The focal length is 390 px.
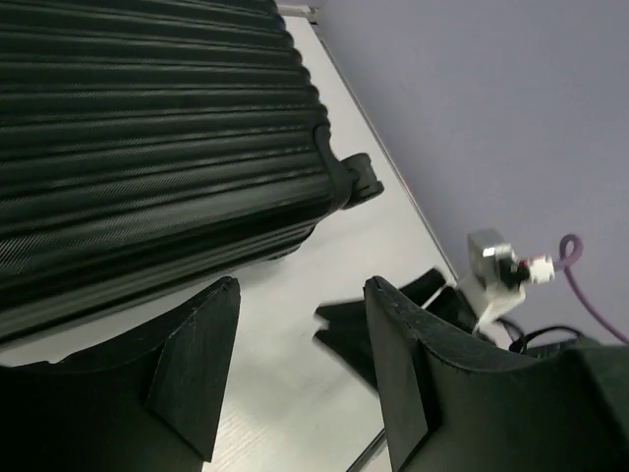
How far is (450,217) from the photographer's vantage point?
777 mm

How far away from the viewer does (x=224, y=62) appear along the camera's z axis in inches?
11.53

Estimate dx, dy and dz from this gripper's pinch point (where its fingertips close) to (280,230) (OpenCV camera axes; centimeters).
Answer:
(-2.2, -2.5, 14.6)

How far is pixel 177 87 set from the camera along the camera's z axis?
262mm

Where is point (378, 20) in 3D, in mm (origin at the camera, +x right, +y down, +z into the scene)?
(120, -431, 743)

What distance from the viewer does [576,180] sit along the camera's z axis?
61.0 centimetres

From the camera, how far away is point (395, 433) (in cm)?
10.2

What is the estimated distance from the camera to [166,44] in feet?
0.887

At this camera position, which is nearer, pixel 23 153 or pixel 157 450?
pixel 157 450

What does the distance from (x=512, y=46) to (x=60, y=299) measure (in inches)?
27.43

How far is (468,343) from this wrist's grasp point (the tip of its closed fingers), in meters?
0.078

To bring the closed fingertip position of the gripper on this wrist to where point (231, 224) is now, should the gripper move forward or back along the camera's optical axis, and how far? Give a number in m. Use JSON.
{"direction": "forward", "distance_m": 0.104}

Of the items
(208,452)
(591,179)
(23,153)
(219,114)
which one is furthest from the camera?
(591,179)

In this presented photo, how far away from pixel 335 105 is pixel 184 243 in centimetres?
57.1

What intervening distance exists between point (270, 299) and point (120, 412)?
0.441 m

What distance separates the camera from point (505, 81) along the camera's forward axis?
63.2cm

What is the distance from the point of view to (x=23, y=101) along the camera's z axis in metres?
0.204

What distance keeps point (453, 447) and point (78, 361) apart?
0.069 meters

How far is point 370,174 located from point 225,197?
165mm

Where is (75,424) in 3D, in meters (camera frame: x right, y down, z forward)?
(-0.035, 0.026, 0.054)

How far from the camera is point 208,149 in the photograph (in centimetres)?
25.8

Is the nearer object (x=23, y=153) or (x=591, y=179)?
(x=23, y=153)

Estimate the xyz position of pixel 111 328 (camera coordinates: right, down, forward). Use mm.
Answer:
(-206, 88, 383)

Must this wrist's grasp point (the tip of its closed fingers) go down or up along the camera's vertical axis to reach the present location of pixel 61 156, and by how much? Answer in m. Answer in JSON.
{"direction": "up", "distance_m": 0.062}

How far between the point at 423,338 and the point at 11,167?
21.2cm

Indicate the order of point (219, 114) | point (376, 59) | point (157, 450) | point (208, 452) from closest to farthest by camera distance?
1. point (157, 450)
2. point (208, 452)
3. point (219, 114)
4. point (376, 59)

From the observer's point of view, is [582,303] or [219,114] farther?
[582,303]
